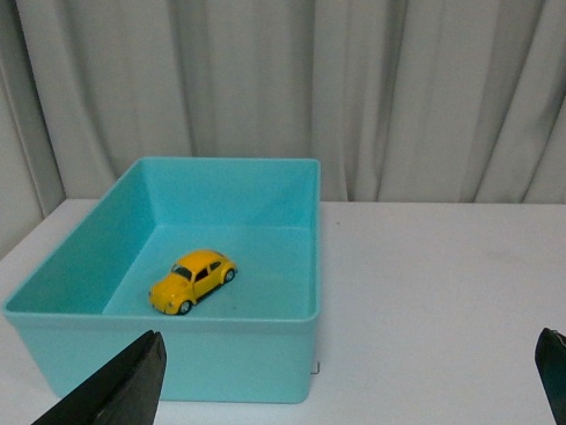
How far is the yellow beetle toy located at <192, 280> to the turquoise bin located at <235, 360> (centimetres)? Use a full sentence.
The distance separating the yellow beetle toy located at <192, 280> and the turquoise bin located at <235, 360> is roughly 14.4 centimetres.
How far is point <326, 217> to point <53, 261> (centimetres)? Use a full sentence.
The distance separating point <326, 217> and point <53, 261> is roughly 39.8 centimetres.
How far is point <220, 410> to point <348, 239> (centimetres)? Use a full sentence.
The distance separating point <220, 410> and point <348, 239> is roughly 32.4 centimetres.
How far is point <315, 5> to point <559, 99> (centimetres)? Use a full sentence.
The distance separating point <315, 5> and point <559, 99> is roughly 34.4 centimetres.
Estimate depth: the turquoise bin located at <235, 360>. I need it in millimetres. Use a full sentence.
In camera coordinates, the turquoise bin located at <235, 360> has a depth of 350 millimetres.
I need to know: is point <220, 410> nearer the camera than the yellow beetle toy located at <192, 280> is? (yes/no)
Yes.
